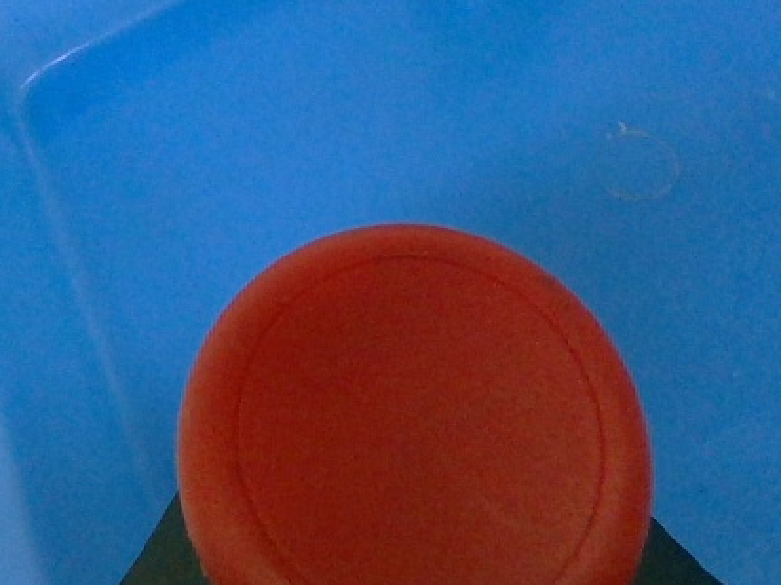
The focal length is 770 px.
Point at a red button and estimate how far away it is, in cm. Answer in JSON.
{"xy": [417, 468], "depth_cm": 6.1}
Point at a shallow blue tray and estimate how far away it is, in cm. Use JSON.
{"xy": [213, 59], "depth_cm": 19.2}
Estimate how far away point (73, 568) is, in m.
0.114
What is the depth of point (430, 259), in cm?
6.8
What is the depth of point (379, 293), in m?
0.067
